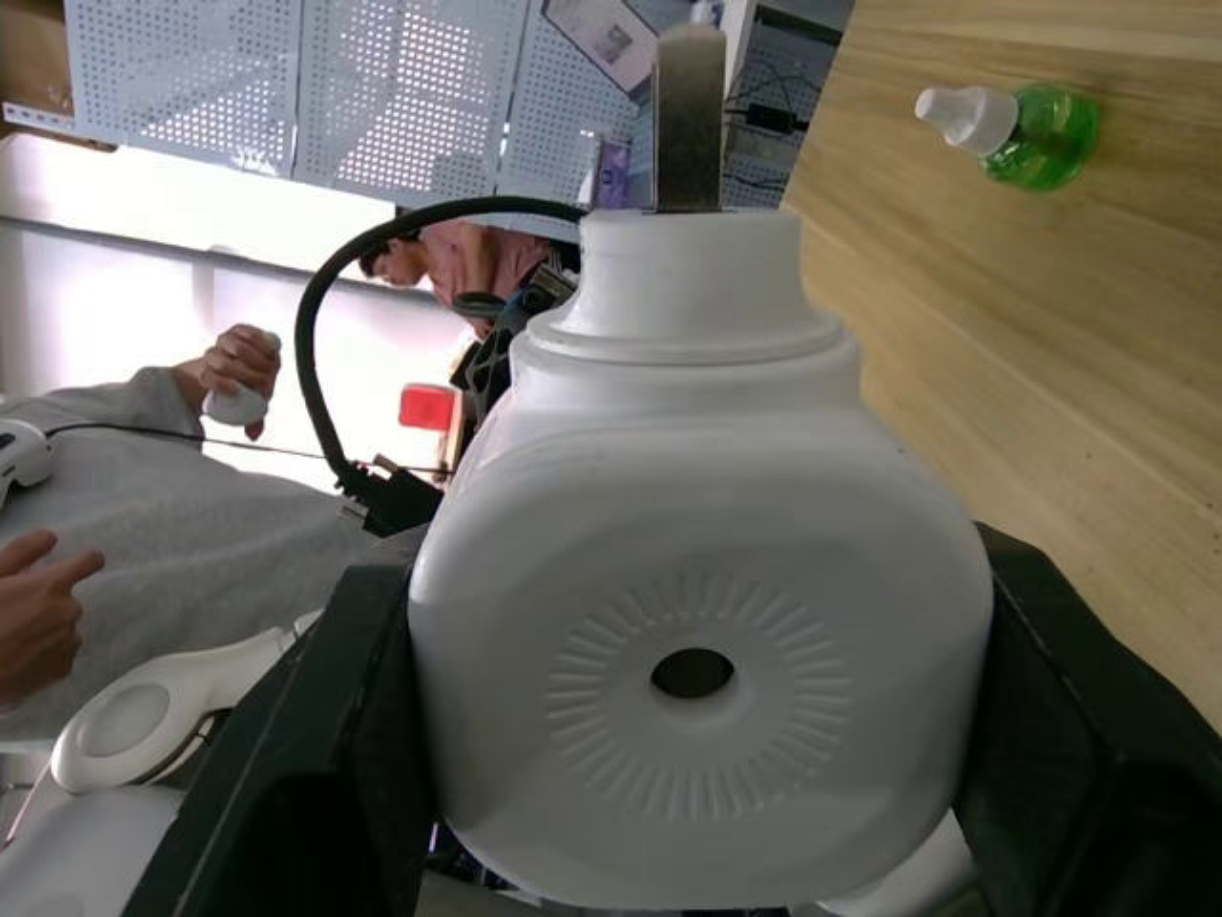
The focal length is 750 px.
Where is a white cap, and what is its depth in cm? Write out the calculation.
Pixel: (972, 117)
Edges: (921, 96), (1010, 131)
Apparent size = sqrt((1010 - 921)^2 + (131 - 96)^2) = 96 px
Actual size ≈ 4.3 cm
Depth = focal length * actual size / apparent size = 750 * 4.3 / 96 = 33.6 cm
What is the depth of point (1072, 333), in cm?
32.5
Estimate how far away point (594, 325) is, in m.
0.072
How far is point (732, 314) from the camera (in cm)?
7.0
